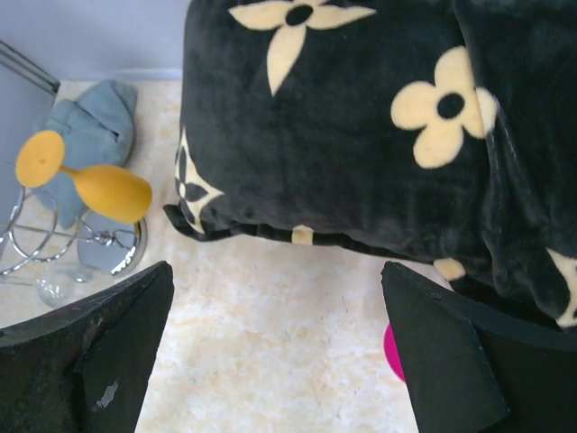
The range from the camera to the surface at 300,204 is 420 mm.
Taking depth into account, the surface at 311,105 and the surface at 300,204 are 113 mm apart.
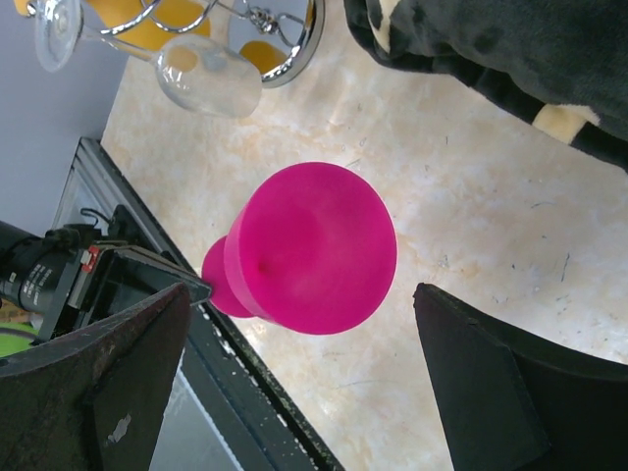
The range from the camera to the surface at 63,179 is 830 mm.
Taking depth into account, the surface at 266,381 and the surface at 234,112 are 357 mm apart.
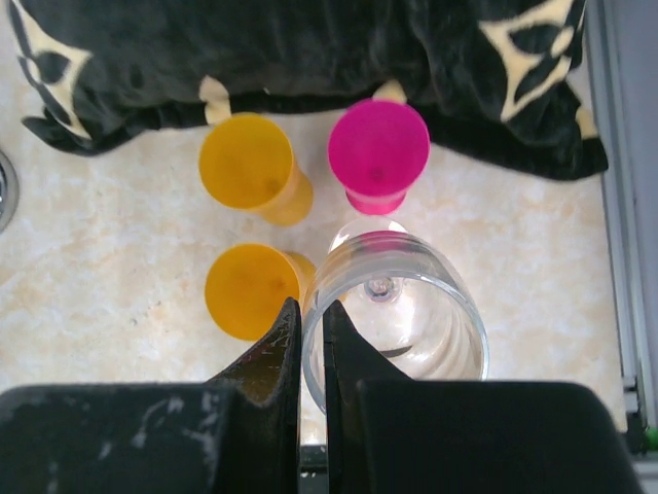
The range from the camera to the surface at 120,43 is 377 mm.
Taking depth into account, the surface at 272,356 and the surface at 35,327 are 589 mm apart.
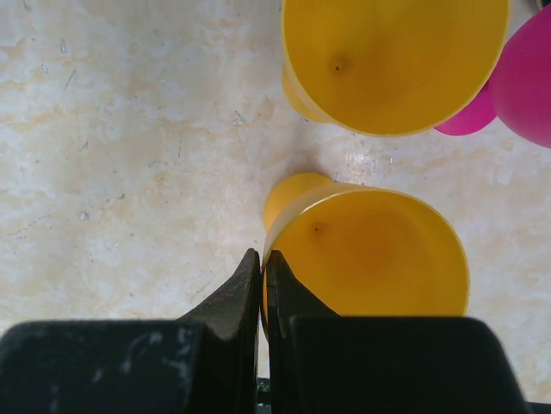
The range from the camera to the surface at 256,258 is 130 mm.
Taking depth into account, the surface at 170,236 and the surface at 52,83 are 165 mm apart.
